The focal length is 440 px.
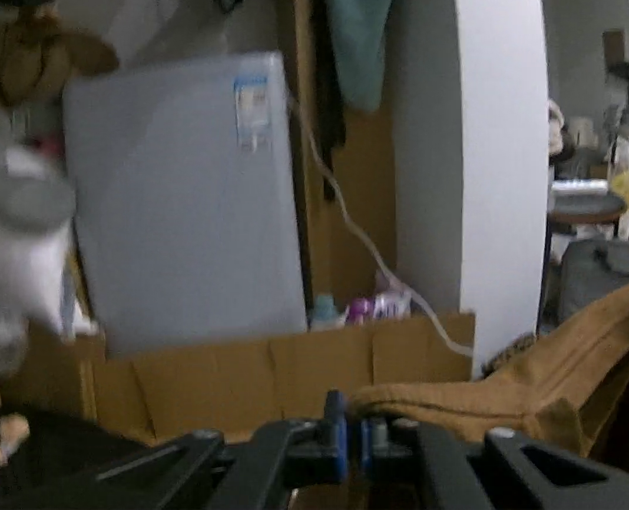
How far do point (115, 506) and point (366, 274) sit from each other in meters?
1.14

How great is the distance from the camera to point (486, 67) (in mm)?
769

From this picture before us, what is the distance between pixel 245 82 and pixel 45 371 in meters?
0.69

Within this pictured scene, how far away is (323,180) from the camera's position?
109.1 centimetres

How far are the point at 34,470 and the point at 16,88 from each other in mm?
734

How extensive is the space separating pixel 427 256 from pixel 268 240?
1.307 ft

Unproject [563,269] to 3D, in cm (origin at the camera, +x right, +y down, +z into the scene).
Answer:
(75.8, 3.0, 117.9)

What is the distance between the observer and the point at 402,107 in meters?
1.04

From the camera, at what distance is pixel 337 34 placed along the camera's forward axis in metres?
0.94

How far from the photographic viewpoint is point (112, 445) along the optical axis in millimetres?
740

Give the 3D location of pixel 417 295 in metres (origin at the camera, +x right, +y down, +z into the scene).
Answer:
(0.263, 0.101, 1.096)

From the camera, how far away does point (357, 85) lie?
3.198 feet

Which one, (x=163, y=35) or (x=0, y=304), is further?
(x=163, y=35)

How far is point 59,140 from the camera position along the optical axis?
0.77 meters

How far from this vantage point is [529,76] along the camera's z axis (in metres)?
0.79

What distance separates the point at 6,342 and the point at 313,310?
0.66m

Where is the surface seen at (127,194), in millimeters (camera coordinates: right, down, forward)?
(-358, -121, 778)

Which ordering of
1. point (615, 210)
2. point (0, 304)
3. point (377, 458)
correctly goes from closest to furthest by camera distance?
point (377, 458)
point (0, 304)
point (615, 210)

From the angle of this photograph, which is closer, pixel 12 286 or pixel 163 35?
pixel 12 286

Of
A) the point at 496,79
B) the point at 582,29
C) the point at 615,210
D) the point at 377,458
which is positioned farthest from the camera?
the point at 582,29

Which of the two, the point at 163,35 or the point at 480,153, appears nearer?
the point at 480,153

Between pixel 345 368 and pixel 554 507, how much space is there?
0.85m

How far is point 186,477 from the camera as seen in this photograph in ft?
0.24
